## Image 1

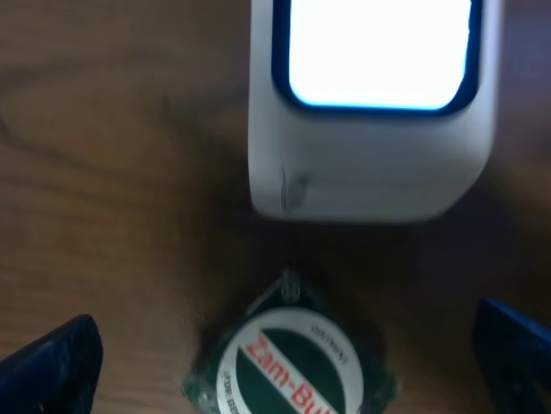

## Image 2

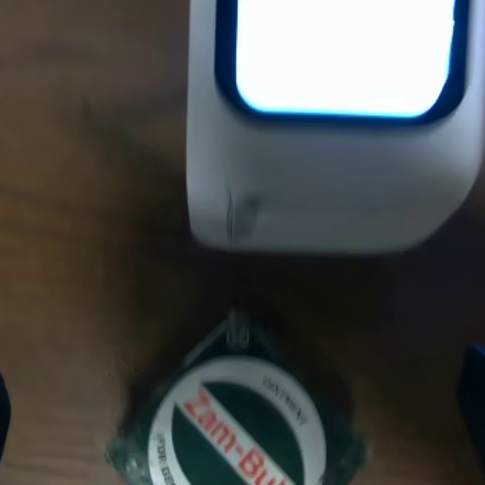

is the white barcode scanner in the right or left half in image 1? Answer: Right.
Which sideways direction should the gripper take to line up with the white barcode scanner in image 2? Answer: Right.
